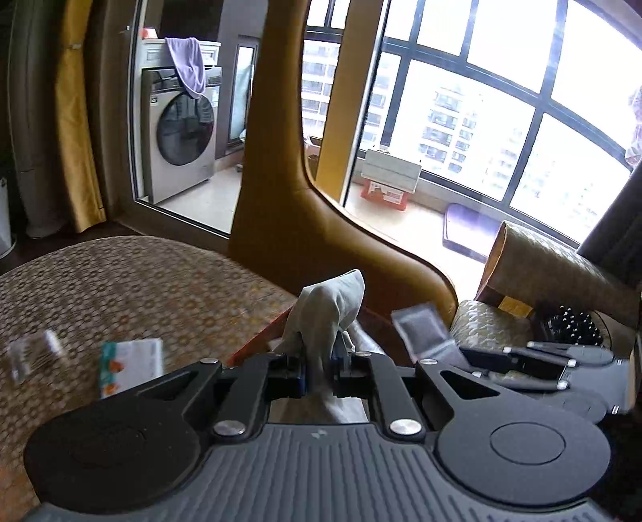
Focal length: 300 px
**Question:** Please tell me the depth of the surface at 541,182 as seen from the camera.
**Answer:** 6.2 ft, roughly.

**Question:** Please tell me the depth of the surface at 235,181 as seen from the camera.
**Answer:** 6.9 ft, roughly.

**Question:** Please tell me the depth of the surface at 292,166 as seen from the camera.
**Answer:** 2.3 ft, roughly.

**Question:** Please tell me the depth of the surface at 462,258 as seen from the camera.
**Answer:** 5.8 ft, roughly.

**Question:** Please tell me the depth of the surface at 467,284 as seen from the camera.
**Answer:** 5.1 ft, roughly.

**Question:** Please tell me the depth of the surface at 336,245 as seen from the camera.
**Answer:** 2.3 ft, roughly.

